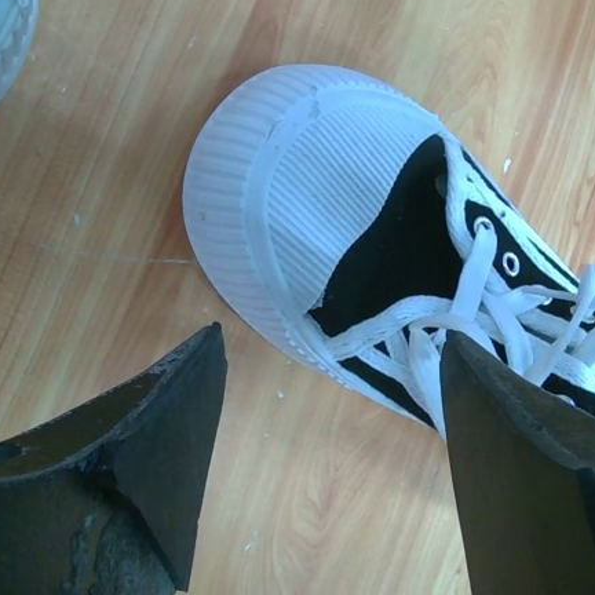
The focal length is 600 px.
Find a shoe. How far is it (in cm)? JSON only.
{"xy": [369, 251], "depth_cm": 17.7}
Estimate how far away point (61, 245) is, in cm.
16.5
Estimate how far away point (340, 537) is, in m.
0.233
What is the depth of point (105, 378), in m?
0.175
